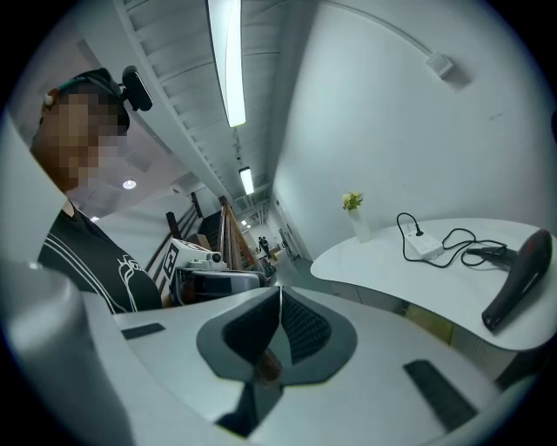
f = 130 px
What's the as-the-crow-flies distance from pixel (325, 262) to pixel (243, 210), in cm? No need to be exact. It comes to 418 centimeters.
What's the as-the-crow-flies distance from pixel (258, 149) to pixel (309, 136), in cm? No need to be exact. It comes to 144 centimeters.
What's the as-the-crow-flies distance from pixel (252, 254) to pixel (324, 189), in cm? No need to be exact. It comes to 221 centimeters.
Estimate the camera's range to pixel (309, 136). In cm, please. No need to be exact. 118 centimeters.
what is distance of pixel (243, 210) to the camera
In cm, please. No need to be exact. About 460 centimeters from the camera.
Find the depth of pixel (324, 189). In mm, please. The depth is 1410 millimeters.
